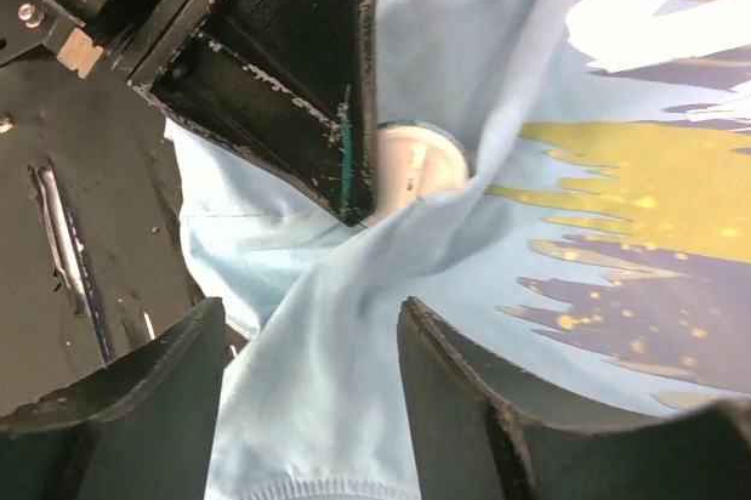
**Question:** Is the clothing at column 616, row 257 leftward or rightward of the gripper? Answer in a sentence.
**Answer:** In the photo, the clothing at column 616, row 257 is found to the right of the gripper.

**Question:** Would the clothing at column 616, row 257 remain out ahead of the end effector after it moves 4.2 cm forward? Return a boolean.
**Answer:** false

